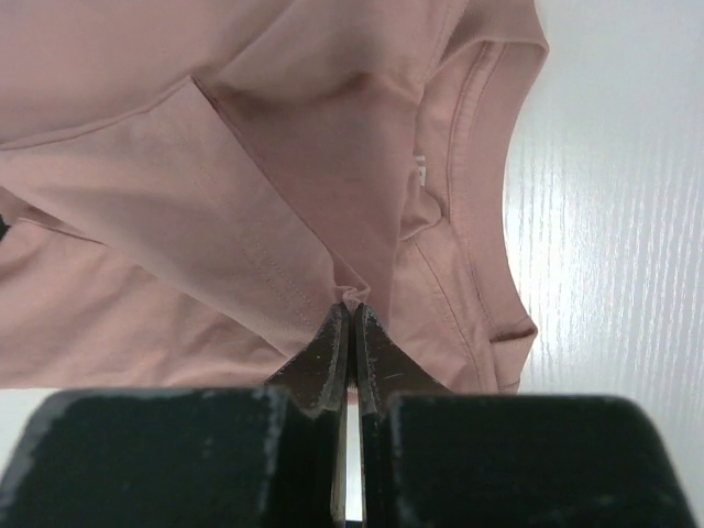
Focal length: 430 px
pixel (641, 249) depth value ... 21 cm
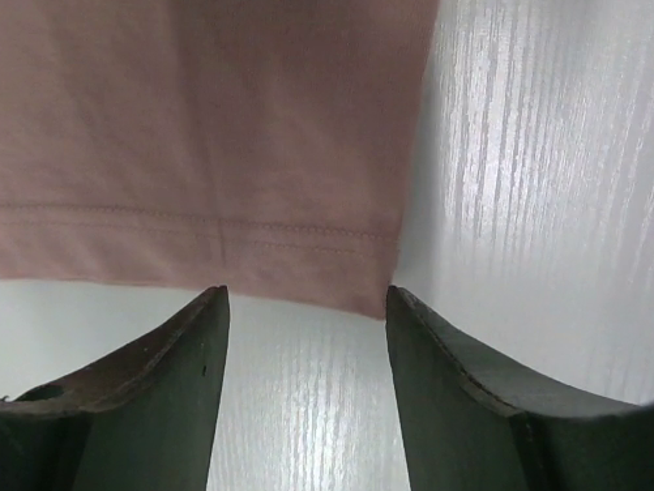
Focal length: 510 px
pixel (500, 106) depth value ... 14 cm
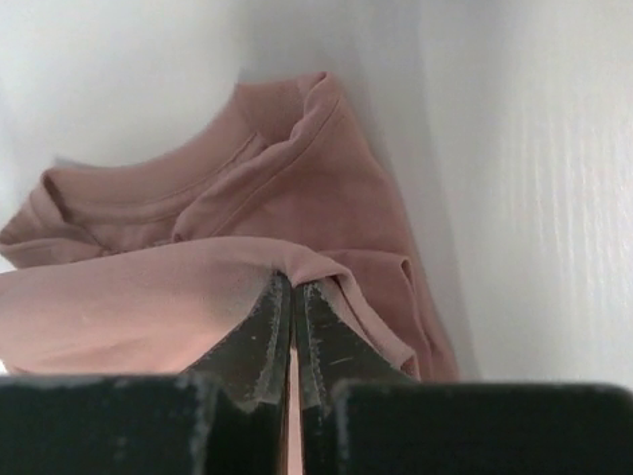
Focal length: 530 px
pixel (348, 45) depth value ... 19 cm
